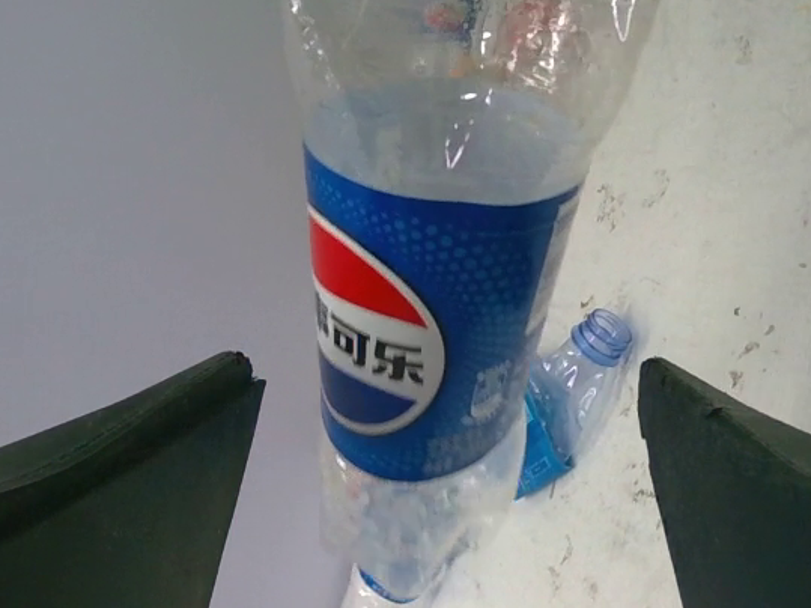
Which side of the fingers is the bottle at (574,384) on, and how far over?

right by 2.9 inches

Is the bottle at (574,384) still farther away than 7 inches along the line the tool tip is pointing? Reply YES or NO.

NO

